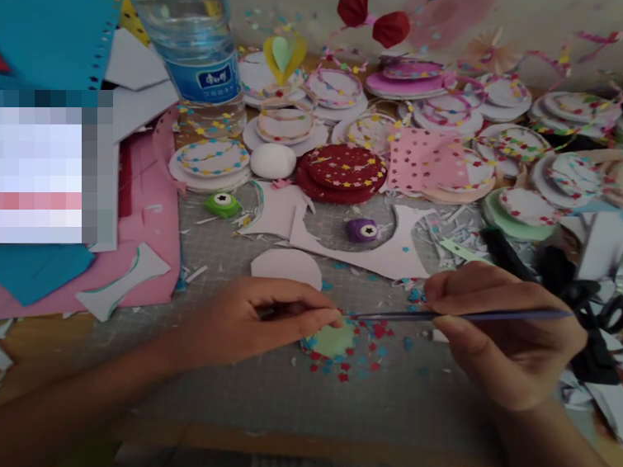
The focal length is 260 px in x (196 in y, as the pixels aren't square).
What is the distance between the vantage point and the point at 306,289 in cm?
18.0

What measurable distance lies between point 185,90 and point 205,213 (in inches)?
5.77

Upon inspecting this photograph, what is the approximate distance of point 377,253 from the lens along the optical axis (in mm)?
269

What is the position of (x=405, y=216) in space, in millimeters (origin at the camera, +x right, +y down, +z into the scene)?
(100, -24, 287)

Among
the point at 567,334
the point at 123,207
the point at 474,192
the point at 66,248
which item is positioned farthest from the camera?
the point at 474,192

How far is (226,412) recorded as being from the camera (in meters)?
0.208

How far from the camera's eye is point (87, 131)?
0.720 ft

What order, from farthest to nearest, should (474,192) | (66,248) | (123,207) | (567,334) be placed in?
(474,192) > (123,207) > (66,248) > (567,334)

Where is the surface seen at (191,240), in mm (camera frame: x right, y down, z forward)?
(-119, 10, 252)

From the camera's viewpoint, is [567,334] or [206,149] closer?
[567,334]

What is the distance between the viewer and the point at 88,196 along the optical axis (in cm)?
22.1

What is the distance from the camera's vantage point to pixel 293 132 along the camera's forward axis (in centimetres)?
28.3

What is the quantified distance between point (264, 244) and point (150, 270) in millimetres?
109

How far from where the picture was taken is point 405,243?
10.90 inches

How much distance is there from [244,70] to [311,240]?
10.50 inches

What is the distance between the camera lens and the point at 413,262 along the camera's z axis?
272 millimetres

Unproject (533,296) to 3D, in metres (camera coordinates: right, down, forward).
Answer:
(0.107, 0.040, 0.133)

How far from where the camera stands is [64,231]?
0.215m

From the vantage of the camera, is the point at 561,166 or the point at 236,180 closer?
the point at 236,180

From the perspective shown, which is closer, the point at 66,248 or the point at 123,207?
the point at 66,248

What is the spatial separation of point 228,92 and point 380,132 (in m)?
0.169

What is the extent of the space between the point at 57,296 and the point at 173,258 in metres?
0.105

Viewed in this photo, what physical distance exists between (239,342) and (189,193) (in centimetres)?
20.0
